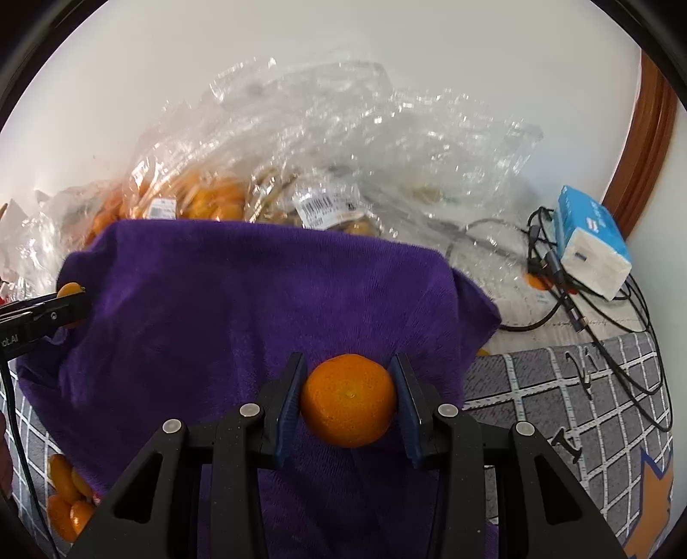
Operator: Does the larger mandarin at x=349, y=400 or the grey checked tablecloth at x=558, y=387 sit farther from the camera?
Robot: The grey checked tablecloth.
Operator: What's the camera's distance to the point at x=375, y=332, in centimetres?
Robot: Around 16.6 cm.
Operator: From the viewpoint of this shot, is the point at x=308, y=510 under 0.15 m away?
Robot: Yes.
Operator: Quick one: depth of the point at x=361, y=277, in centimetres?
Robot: Around 17.9 cm.
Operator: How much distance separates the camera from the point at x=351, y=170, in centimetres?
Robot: Around 20.8 cm.
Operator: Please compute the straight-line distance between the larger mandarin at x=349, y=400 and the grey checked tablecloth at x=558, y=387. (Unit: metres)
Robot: Around 0.158 m.
